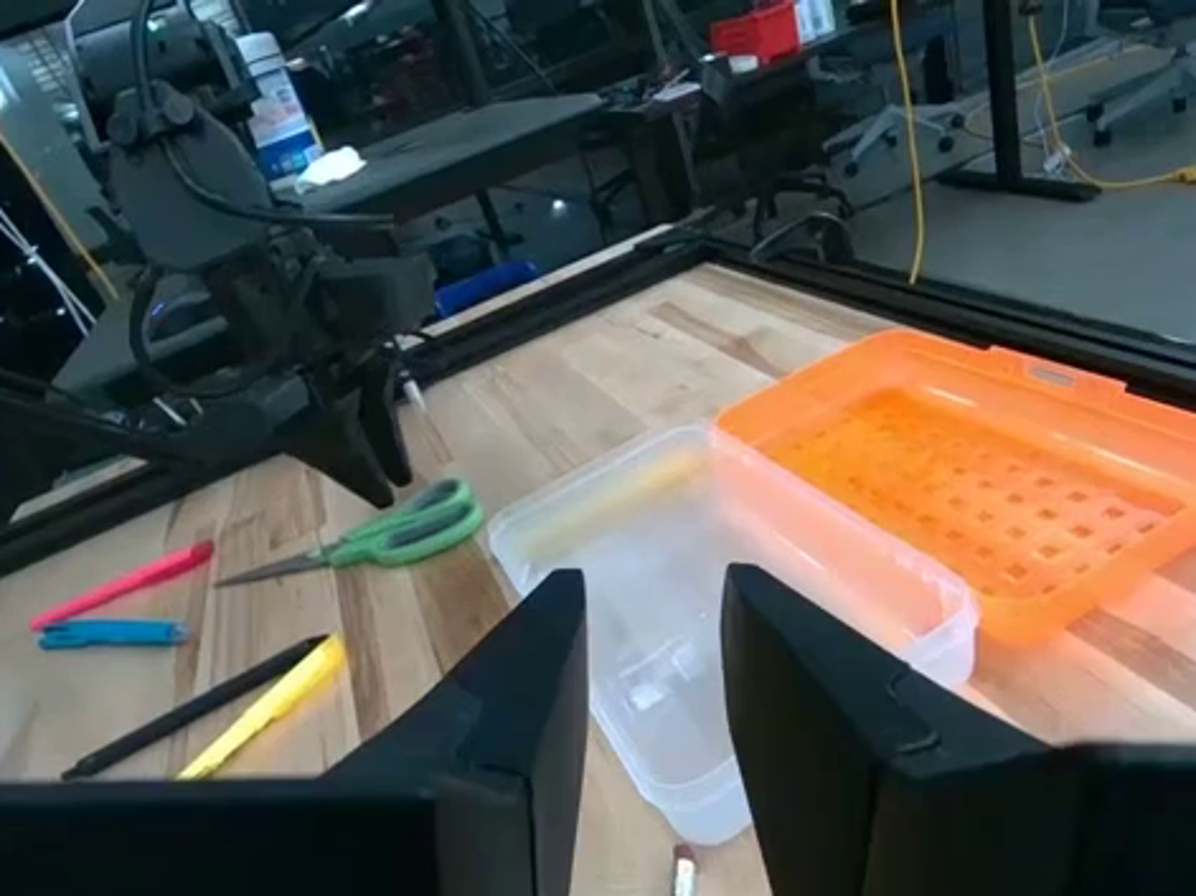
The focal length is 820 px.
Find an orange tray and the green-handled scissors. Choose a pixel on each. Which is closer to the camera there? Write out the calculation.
Orange tray: pixel (1049, 480), depth ≈ 36.6 cm
Green-handled scissors: pixel (417, 531), depth ≈ 50.9 cm
Depths: 36.6 < 50.9
Closer: orange tray
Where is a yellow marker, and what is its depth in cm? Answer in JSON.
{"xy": [316, 668], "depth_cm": 42.0}
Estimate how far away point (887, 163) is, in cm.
378.8
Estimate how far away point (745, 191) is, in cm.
366.9
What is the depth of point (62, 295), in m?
3.258
